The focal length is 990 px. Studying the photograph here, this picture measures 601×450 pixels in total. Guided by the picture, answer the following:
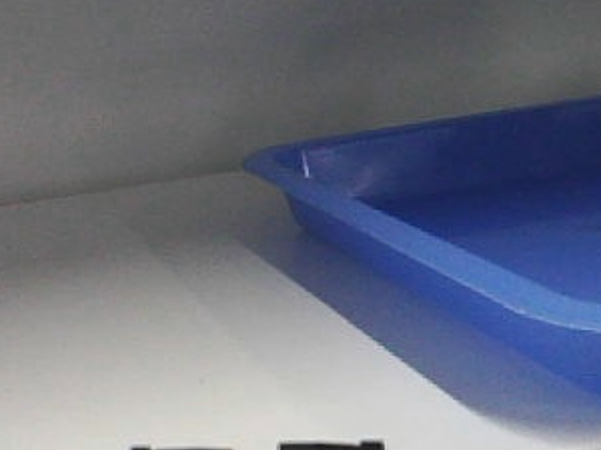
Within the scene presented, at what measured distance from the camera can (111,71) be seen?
1.735 feet

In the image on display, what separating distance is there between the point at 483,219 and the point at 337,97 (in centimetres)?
18.5

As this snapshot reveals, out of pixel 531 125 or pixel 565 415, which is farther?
pixel 531 125

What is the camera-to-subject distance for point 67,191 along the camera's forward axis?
537 mm

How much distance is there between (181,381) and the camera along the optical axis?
0.940 ft

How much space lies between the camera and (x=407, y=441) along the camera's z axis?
0.785 ft

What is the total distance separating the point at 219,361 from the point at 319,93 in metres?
0.30

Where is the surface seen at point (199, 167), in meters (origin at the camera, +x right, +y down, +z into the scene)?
(-0.058, -0.033, 0.561)

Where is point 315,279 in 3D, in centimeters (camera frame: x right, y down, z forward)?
(0.6, 2.0, 36.3)

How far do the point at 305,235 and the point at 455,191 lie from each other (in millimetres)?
87

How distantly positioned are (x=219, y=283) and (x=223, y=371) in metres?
0.08

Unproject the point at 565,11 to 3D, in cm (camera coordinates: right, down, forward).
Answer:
(16.3, -13.2, 62.6)

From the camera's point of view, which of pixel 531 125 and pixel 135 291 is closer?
pixel 135 291

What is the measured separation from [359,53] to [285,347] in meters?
0.31

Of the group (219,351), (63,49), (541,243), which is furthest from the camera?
(63,49)

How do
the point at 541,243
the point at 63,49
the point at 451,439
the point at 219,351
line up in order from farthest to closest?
the point at 63,49 → the point at 541,243 → the point at 219,351 → the point at 451,439

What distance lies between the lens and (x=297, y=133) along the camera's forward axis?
57.8cm

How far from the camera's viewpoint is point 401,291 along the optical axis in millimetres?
341

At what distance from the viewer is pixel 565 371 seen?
260mm

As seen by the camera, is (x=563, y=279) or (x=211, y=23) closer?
(x=563, y=279)

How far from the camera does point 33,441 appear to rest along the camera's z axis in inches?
10.05

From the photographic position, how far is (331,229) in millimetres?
376

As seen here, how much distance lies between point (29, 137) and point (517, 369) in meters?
0.33
